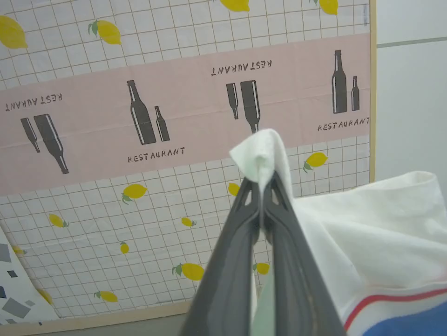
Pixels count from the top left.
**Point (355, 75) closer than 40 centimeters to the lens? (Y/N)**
N

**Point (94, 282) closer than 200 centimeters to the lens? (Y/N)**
Y

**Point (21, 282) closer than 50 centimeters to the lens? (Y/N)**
N

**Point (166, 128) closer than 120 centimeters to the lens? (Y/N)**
Y

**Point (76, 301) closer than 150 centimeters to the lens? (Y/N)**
Y

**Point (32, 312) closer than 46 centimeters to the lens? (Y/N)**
N

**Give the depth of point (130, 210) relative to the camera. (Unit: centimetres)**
78.8

